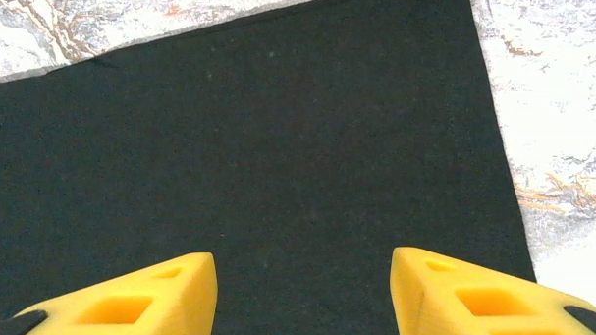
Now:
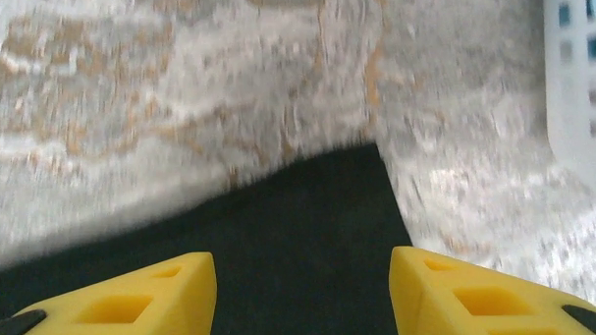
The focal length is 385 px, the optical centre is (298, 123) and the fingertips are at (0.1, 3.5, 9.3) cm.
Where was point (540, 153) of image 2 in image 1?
out of view
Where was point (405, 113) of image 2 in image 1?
out of view
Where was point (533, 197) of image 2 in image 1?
[585, 18]
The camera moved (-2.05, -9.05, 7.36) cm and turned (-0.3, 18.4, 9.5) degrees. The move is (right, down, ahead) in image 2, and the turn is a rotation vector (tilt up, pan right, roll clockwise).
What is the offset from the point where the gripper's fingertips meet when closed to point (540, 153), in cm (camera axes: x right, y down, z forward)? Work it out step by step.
In image 1: out of view, so can't triangulate
Depth: about 13.1 cm
Right of the camera = (x - centre x) * depth / focal length = (540 - 298) * 13.1 / 385 = 8.2 cm
Down from the camera = (y - centre y) * depth / focal length = (153 - 123) * 13.1 / 385 = 1.0 cm
Offset = (right, down, depth) - fingertips = (8.2, 1.0, 13.1) - (0.1, 3.5, 9.3) = (8.1, -2.5, 3.8) cm
Between the fingers? no
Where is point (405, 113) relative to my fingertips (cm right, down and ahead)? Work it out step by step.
In image 1: out of view, so can't triangulate
Depth: about 12.6 cm
Right of the camera = (x - centre x) * depth / focal length = (405 - 298) * 12.6 / 385 = 3.5 cm
Down from the camera = (y - centre y) * depth / focal length = (113 - 123) * 12.6 / 385 = -0.3 cm
Offset = (right, down, depth) - fingertips = (3.5, -0.3, 12.6) - (0.1, 3.5, 9.3) = (3.4, -3.8, 3.3) cm
Between the fingers? no
